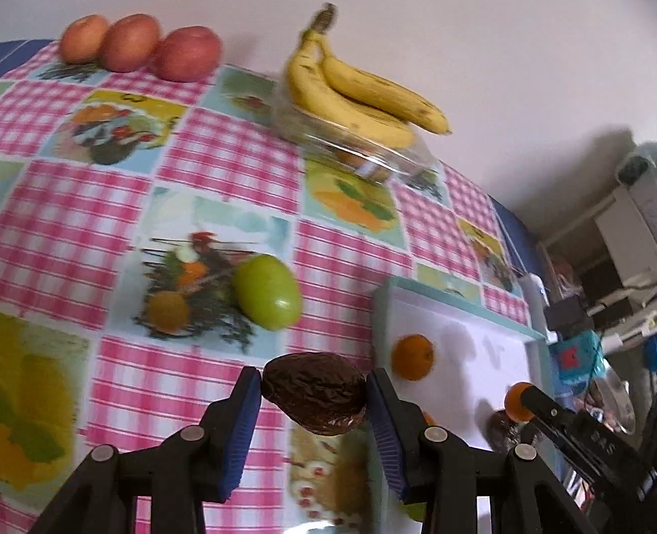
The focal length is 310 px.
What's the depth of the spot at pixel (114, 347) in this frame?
0.148 m.
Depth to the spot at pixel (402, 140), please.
0.318 m.
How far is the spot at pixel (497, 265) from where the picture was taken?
0.410 m.
